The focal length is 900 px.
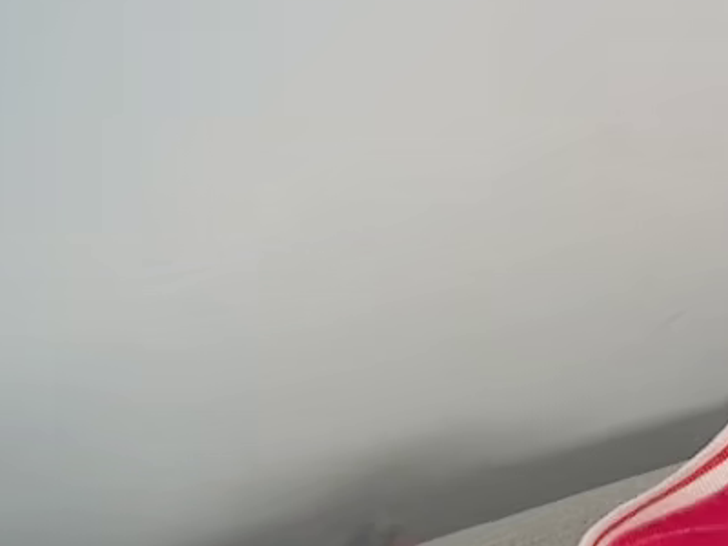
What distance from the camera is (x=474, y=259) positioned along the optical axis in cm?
34.6

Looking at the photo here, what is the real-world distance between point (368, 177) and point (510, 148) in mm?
48

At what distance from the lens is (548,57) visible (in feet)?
0.930

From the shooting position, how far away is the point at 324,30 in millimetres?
260

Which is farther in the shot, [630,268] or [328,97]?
[630,268]

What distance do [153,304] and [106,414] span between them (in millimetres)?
55

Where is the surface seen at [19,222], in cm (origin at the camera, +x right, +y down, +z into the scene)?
(-9.3, -1.2, 28.6)

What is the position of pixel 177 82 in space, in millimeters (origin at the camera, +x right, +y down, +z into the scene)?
(-47, -48, 264)

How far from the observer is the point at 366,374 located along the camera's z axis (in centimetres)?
38.2

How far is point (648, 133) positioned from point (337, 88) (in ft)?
0.375

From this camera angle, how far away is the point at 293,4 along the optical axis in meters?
0.253

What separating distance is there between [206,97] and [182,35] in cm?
2.0

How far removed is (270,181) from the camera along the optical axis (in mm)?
296

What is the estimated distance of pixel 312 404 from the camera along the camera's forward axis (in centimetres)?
38.7

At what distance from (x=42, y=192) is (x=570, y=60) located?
156 mm

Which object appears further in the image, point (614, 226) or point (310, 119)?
point (614, 226)

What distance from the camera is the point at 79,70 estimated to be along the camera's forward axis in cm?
25.5

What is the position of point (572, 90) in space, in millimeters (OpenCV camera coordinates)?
(66, -59, 294)

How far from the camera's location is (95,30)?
248 mm

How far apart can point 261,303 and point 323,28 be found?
0.362 feet
